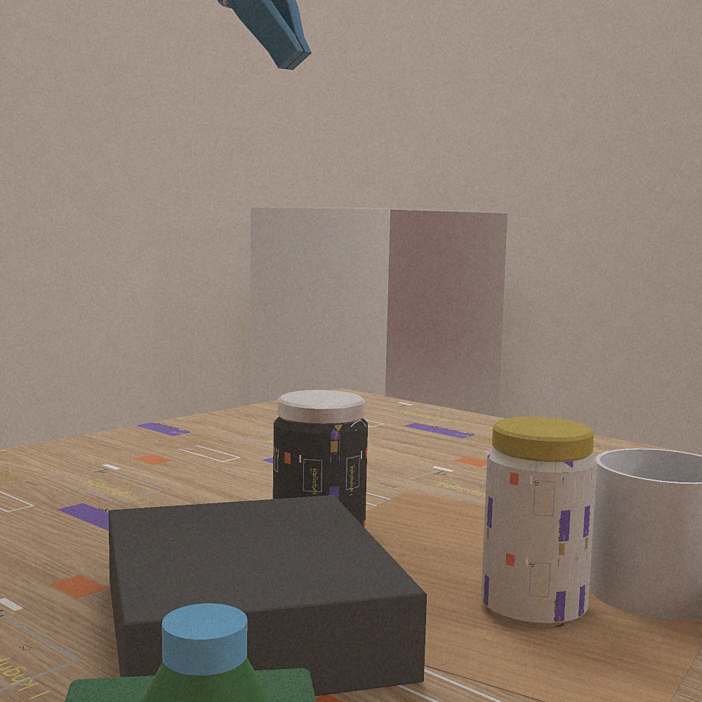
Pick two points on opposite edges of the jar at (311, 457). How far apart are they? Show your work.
True size ≈ 7.1 cm
Edge pixels: (273, 456), (367, 459)
Size in the image = √((367 − 273)² + (459 − 456)²) = 94 px
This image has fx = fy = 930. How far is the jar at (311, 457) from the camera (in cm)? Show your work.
Distance = focal length × true size / size in the image = 930 × 7.1 / 94 = 70.2 cm
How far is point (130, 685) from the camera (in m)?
0.426
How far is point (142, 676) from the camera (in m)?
0.434
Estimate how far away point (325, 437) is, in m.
0.691
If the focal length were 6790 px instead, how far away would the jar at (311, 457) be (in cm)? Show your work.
Distance = focal length × true size / size in the image = 6790 × 7.1 / 94 = 512.9 cm
